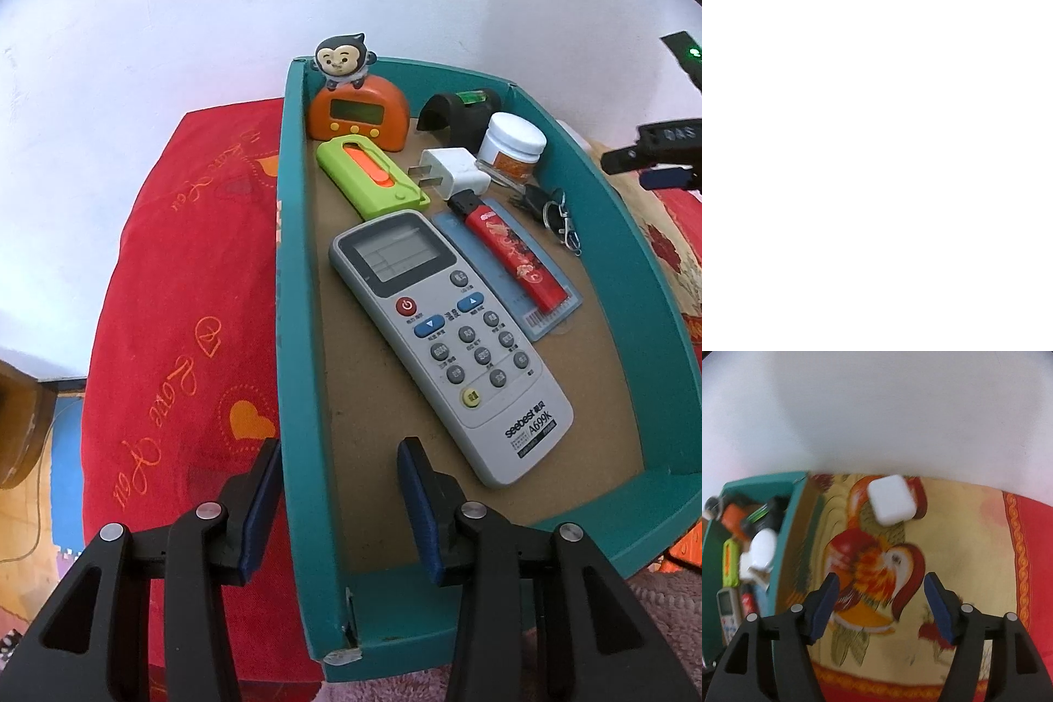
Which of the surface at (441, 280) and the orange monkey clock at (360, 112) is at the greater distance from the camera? My answer is the orange monkey clock at (360, 112).
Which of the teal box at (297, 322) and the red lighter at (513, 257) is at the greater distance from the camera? My answer is the red lighter.
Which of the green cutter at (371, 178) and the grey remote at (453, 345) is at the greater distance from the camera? My answer is the green cutter.
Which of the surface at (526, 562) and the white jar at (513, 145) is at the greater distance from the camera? My answer is the white jar at (513, 145).
